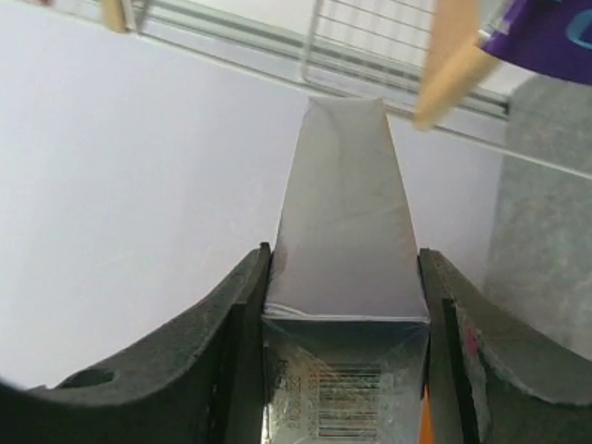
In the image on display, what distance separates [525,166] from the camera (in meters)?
0.696

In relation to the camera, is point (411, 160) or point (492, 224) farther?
point (411, 160)

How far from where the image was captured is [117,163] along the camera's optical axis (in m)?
0.783

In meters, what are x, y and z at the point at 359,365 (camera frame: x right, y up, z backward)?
(0.014, -0.030, -0.123)

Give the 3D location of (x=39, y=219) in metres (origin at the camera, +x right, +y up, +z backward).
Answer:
(-0.319, 0.005, -0.767)

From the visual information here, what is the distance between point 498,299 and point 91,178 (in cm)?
53.5

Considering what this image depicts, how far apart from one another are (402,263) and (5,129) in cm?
76.1

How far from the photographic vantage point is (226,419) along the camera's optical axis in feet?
0.269

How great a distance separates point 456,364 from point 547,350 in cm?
1.4

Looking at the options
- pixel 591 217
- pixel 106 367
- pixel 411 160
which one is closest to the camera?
pixel 106 367

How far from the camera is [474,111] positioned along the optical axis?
0.841 metres

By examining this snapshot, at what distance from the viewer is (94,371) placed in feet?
0.263

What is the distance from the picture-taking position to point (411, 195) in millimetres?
826

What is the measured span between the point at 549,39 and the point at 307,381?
0.294 ft

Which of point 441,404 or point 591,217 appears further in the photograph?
point 591,217

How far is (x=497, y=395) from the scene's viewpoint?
0.216 ft

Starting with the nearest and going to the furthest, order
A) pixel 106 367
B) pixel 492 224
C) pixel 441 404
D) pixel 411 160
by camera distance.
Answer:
pixel 106 367 → pixel 441 404 → pixel 492 224 → pixel 411 160

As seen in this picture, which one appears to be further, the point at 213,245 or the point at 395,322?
the point at 213,245

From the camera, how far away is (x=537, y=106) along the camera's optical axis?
2.284 feet

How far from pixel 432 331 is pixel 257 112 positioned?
2.372 ft

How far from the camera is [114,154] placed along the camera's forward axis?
0.784 m

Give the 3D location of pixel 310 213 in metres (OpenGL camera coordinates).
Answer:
(0.004, 0.002, -0.148)

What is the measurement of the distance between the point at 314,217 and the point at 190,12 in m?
0.711
